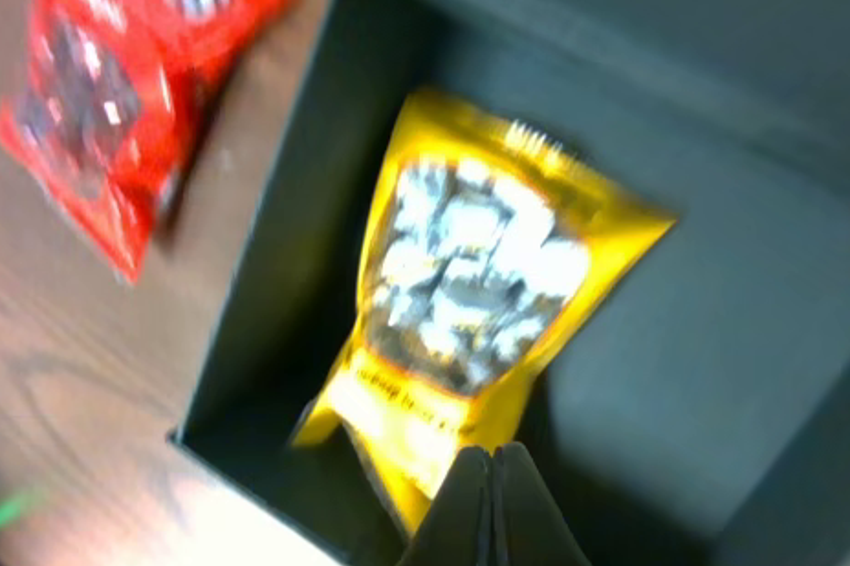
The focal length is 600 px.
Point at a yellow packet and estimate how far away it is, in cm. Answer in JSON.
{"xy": [508, 235], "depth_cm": 21.2}
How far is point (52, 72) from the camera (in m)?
0.269
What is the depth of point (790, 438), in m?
0.225
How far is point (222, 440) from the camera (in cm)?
22.0
